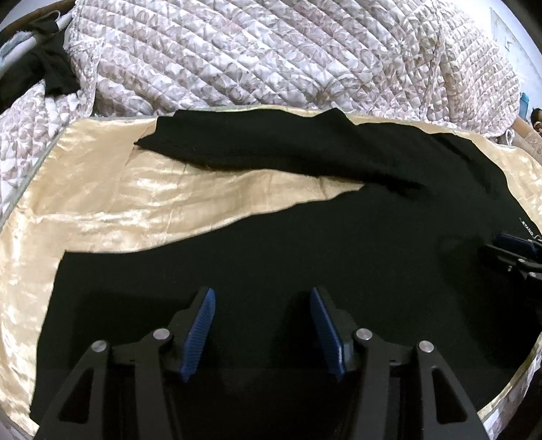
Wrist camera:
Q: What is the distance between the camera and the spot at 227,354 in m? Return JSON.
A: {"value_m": 0.099}
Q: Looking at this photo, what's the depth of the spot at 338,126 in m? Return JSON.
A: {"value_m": 0.295}
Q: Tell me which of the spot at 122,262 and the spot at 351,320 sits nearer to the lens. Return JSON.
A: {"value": "spot at 351,320"}
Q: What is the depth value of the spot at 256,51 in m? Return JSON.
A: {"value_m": 0.328}
